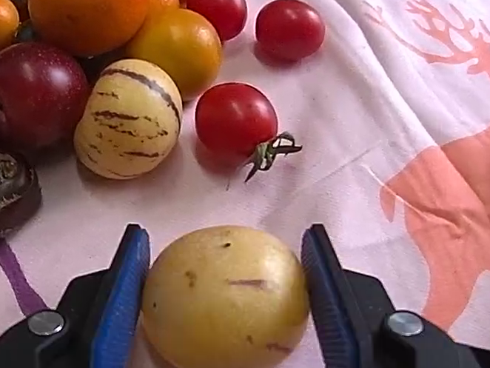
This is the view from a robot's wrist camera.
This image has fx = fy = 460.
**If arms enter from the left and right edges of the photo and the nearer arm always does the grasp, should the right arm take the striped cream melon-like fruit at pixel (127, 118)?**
no

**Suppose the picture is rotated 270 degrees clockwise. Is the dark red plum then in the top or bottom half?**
bottom

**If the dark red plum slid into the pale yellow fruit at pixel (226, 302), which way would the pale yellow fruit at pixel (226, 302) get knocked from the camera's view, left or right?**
right

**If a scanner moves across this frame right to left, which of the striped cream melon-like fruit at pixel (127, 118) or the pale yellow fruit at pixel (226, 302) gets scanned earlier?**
the pale yellow fruit

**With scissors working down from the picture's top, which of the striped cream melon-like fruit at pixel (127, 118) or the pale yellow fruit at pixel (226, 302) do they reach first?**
the striped cream melon-like fruit

